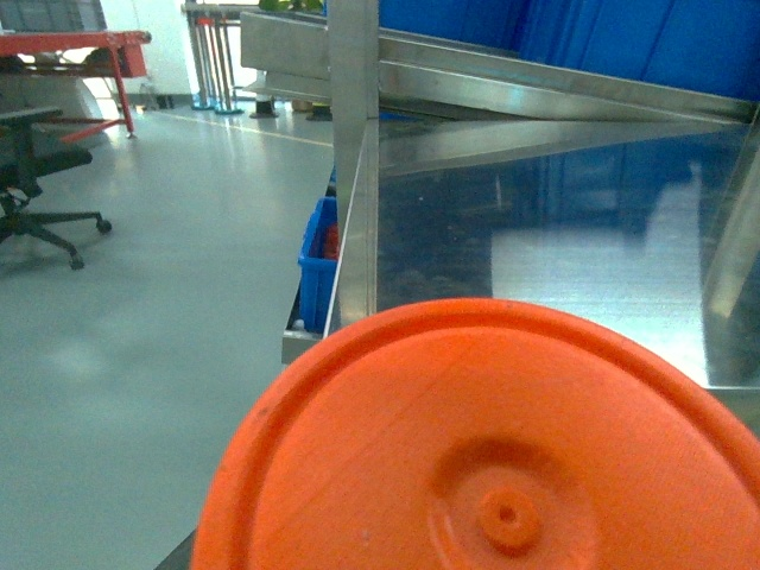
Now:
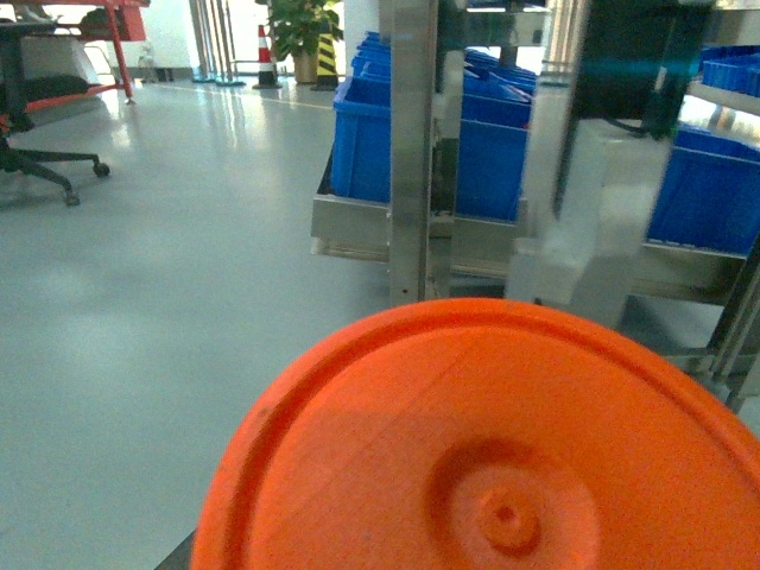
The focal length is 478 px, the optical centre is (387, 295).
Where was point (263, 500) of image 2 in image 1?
on the gripper
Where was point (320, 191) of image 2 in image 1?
[290, 325]
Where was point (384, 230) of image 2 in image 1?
hidden
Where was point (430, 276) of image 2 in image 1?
hidden
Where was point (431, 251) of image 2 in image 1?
hidden
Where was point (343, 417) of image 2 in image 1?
moved
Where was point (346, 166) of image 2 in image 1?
[313, 303]
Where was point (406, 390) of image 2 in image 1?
moved
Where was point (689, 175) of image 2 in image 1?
hidden
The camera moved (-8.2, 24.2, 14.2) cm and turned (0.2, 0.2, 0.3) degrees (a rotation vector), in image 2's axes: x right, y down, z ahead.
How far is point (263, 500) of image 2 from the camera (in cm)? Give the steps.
Match in image 1: it moves with the camera, so can't triangulate
Depth by eye ≈ 8.1 cm
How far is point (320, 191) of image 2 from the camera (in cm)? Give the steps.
Match in image 1: (290, 325)
Lens distortion: small
Corrected for the turn = (290, 325) rotated by (-0.2, -0.2, -0.3) degrees = (288, 327)
Shift in y = 327 − 191 = 136 px
Pixels from centre = 327 − 295 = 32 px
Depth = (focal length × move down − pixels from centre × move ahead) / shift = (478 × 24.2 − 32 × 14.2) / 136 = (11567.6 − 454.4) / 136 = 11113.2 / 136 = 81.7 cm
